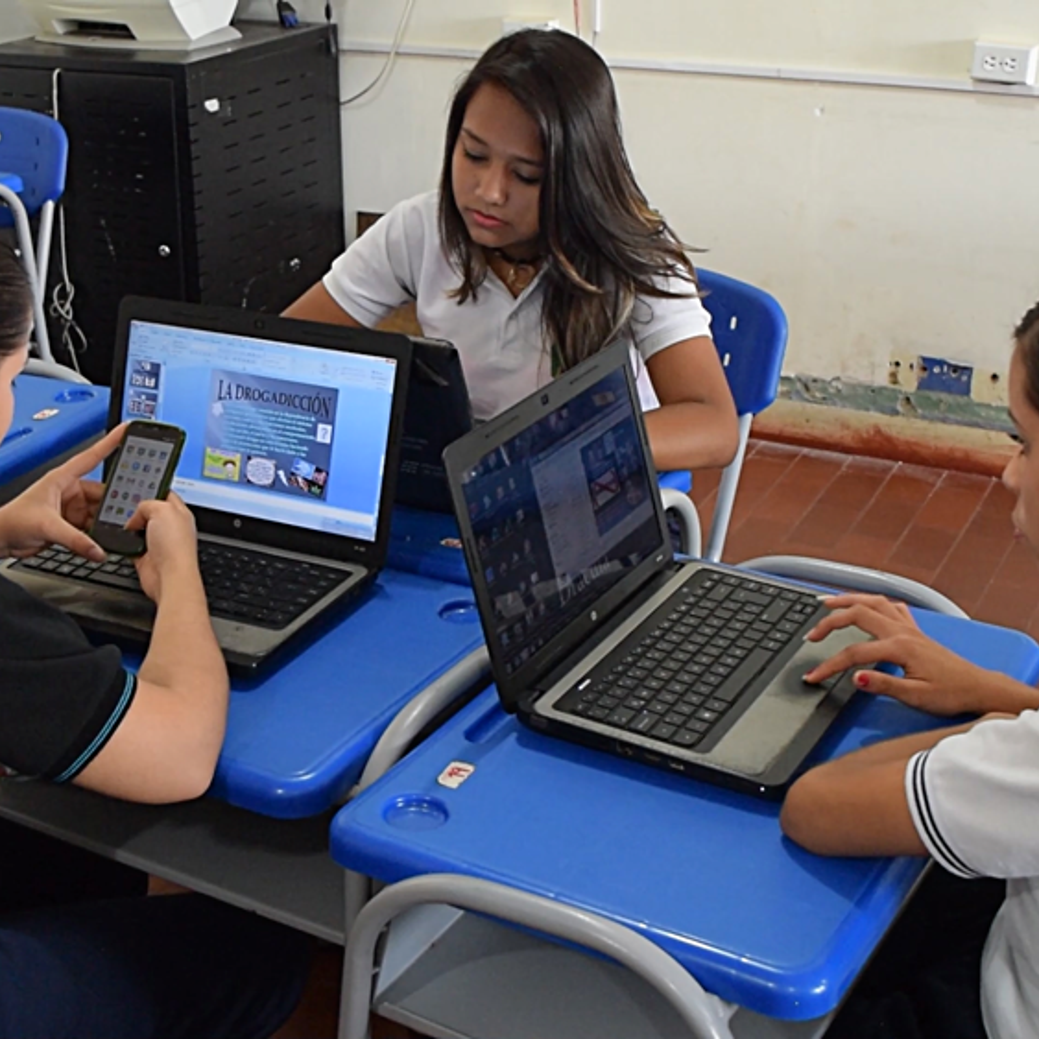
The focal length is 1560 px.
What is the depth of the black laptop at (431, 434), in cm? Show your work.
Opposite edges: (445, 341), (428, 512)
Physical size ≈ 17.5 cm
Apparent size = √((445 − 428)² + (512 − 341)²) = 172 px
Distance from the camera = focal length × physical size / apparent size = 1560 × 17.5 / 172 = 158.7 cm
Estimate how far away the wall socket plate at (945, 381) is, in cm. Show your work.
Opposite edges: (884, 368), (1007, 387)
Physical size ≈ 27.9 cm
Apparent size = √((1007 − 884)² + (387 − 368)²) = 124 px
Distance from the camera = focal length × physical size / apparent size = 1560 × 27.9 / 124 = 351.0 cm
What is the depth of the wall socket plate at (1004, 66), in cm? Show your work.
Opposite edges: (972, 61), (1037, 66)
Physical size ≈ 13.4 cm
Apparent size = √((1037 − 972)² + (66 − 61)²) = 65 px
Distance from the camera = focal length × physical size / apparent size = 1560 × 13.4 / 65 = 321.6 cm
